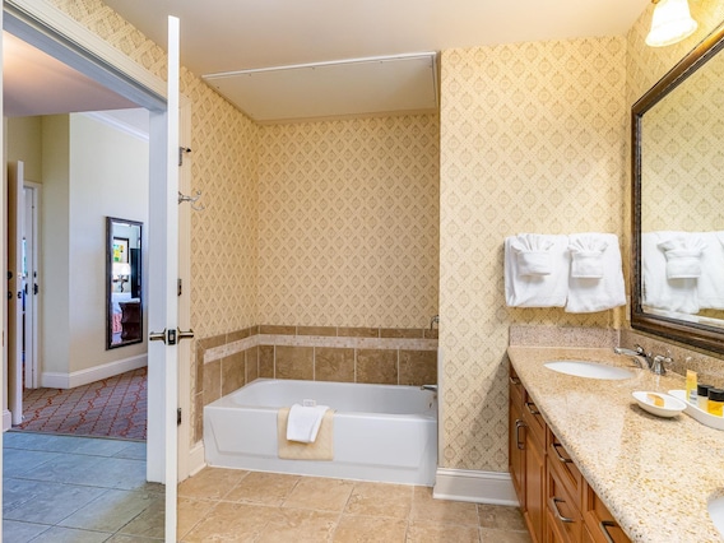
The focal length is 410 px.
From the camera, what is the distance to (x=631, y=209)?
201cm

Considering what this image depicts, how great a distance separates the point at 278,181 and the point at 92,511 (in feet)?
8.04

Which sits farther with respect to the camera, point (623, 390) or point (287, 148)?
point (287, 148)

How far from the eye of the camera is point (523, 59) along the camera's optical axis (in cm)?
223

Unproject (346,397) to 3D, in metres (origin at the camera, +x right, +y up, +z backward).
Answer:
(-0.12, -0.98, -3.24)

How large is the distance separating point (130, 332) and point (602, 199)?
519 cm

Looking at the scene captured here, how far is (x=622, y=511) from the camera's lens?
0.68 metres

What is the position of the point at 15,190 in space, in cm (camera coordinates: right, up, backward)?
(-281, 66, -346)

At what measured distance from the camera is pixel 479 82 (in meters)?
2.27

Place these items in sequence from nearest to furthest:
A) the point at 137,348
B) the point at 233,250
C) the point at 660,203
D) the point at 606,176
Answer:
1. the point at 660,203
2. the point at 606,176
3. the point at 233,250
4. the point at 137,348

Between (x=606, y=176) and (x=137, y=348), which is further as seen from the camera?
(x=137, y=348)

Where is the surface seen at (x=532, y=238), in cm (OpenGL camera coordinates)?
(87, 17, -210)

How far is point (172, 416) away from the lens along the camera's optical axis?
66.5 inches

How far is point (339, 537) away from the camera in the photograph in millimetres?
1951

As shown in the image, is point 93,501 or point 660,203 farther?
point 93,501

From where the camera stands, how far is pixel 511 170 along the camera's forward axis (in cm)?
224

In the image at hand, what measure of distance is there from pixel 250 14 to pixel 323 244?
1697mm

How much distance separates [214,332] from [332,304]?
92cm

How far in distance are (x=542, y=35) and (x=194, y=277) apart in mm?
2393

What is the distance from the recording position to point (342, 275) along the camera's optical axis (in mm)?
3328

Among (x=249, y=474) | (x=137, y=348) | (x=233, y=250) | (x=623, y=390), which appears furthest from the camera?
(x=137, y=348)

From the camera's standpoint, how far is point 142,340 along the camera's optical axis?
17.5 feet

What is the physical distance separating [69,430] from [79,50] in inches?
109
